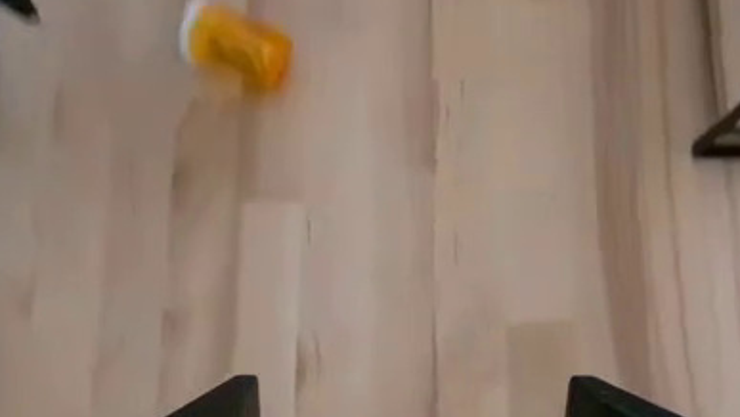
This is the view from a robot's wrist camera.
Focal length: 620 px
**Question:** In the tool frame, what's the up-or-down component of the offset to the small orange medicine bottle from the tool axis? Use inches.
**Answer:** Up 2.6 in

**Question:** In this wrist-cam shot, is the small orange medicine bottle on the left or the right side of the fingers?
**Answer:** Left

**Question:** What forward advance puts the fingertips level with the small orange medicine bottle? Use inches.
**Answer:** Approx. 14.1 in

